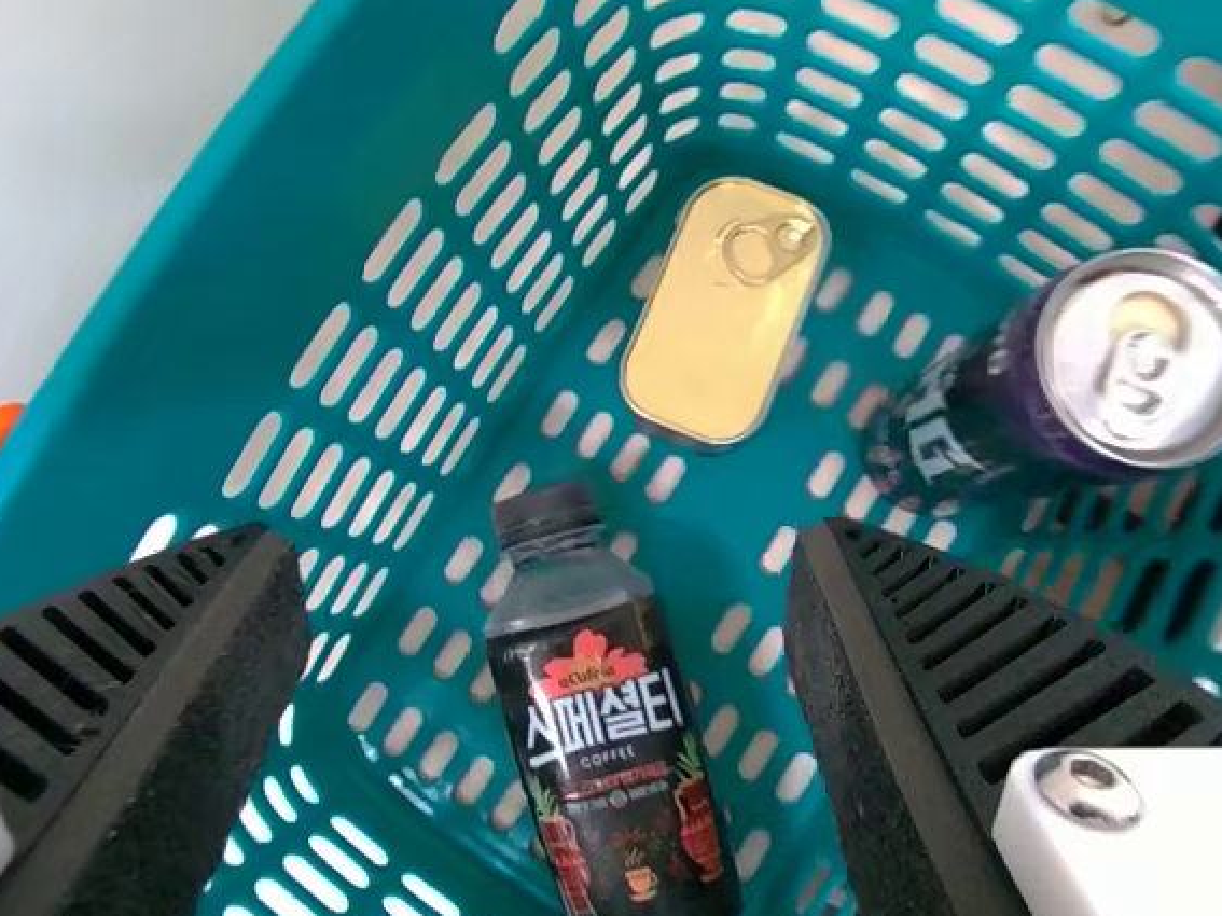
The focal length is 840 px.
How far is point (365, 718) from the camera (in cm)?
34.8
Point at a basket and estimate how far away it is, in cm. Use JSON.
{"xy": [175, 322], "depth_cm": 17.1}
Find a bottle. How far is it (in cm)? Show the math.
Pixel: (617, 774)
Edge pixels: (515, 753), (683, 704)
Apparent size = √((683 - 515)² + (753 - 704)²) = 175 px
Physical size ≈ 5.9 cm
Depth = focal length · physical size / apparent size = 840 · 5.9 / 175 = 28.3 cm
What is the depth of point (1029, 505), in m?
0.323
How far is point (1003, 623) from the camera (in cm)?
9.3
